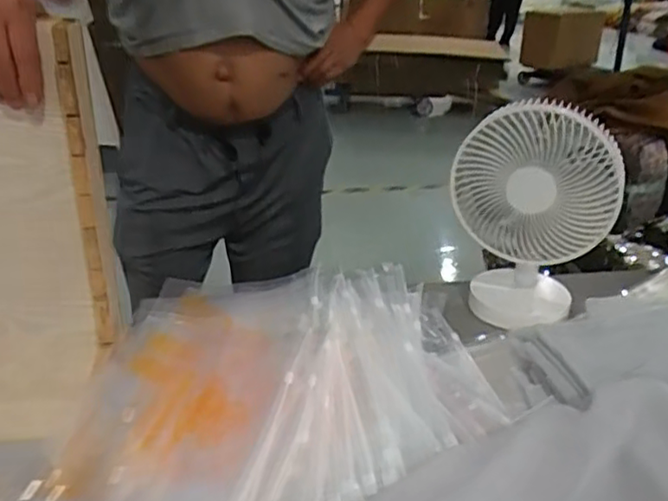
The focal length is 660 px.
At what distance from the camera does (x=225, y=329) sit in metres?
0.767

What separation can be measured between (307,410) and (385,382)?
3.16 inches

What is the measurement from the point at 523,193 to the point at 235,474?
432 mm

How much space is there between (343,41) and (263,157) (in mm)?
234

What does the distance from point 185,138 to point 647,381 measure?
788 millimetres

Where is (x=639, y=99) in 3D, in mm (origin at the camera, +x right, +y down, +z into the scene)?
(509, -252, 1098)

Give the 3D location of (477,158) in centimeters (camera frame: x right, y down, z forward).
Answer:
(16.3, -10.5, 75.6)

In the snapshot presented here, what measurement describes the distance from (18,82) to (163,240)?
605 millimetres

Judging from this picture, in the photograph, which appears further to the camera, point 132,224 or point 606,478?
point 132,224

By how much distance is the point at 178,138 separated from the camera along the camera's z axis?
3.580ft

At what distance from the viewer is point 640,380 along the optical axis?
1.876 ft

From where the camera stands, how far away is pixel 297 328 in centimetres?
74.2

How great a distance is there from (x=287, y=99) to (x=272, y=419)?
638 millimetres

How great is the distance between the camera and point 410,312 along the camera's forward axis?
73.4 centimetres

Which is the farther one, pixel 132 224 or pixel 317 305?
pixel 132 224

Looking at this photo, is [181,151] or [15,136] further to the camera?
[181,151]

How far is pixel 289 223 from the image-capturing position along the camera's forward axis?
1229 mm

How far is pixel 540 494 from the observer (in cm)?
49.7

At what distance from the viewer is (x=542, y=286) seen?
84.6 centimetres

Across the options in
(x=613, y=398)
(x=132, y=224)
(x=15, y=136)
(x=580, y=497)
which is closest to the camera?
(x=580, y=497)

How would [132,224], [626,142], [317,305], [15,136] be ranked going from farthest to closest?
[132,224] → [626,142] → [317,305] → [15,136]

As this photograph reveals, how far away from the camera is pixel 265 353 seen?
2.351 ft

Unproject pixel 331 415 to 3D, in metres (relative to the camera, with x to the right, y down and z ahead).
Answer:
(-0.002, 0.153, 0.612)
